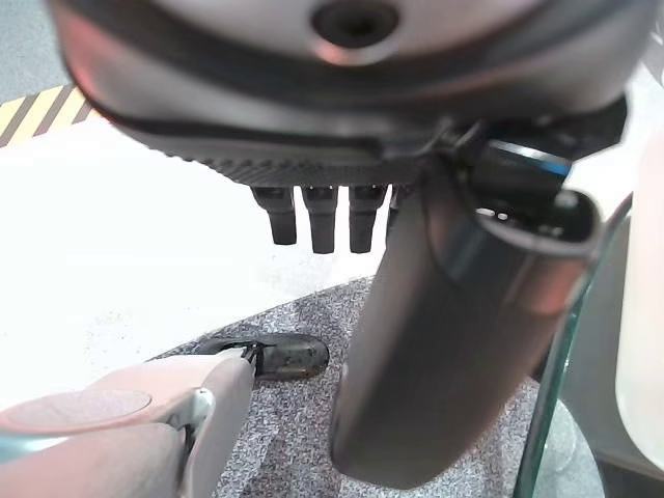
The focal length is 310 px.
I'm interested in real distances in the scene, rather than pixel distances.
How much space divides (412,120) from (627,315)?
21.7 centimetres

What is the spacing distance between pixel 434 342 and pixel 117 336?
556 mm

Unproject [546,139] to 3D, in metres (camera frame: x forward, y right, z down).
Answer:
(0.060, 0.038, -0.024)

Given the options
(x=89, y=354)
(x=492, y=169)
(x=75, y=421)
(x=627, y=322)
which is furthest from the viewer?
(x=89, y=354)

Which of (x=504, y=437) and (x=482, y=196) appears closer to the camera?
(x=482, y=196)

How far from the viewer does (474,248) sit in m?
0.062

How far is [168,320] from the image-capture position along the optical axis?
490mm

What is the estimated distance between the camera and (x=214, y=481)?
0.341ft

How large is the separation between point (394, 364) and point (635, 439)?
0.605 ft

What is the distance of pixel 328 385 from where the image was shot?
0.496 meters

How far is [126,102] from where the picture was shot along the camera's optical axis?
0.066m

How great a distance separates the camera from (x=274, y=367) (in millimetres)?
464

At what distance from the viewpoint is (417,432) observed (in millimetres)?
85

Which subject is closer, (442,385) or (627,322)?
(442,385)

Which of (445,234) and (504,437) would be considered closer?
(445,234)

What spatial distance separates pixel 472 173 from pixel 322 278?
0.484 metres

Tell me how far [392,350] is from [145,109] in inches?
3.11

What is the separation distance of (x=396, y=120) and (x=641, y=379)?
0.703 feet

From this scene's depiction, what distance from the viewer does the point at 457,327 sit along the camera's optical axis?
0.071 meters

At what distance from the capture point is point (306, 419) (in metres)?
0.482

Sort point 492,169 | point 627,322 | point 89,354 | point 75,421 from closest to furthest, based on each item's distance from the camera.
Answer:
point 492,169, point 75,421, point 627,322, point 89,354

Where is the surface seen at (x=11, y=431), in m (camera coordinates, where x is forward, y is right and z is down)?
(0.072, -0.081, 0.040)

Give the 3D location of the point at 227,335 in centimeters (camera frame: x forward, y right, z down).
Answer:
(49.3, -19.0, 11.5)
